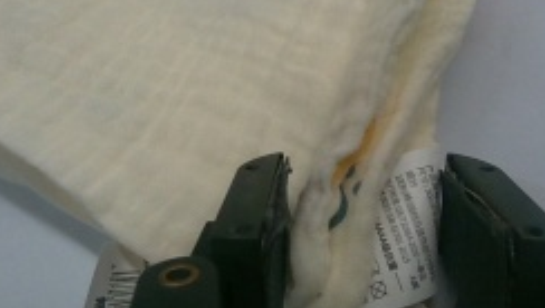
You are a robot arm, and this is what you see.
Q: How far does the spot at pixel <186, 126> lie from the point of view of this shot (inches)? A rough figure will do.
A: 4
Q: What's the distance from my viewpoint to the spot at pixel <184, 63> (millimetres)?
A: 128
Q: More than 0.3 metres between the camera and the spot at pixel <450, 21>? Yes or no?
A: No.
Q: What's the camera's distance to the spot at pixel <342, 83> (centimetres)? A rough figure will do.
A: 11
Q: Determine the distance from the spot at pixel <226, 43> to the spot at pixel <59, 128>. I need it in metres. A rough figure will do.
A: 0.05
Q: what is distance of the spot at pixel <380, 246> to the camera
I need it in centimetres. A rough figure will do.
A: 9
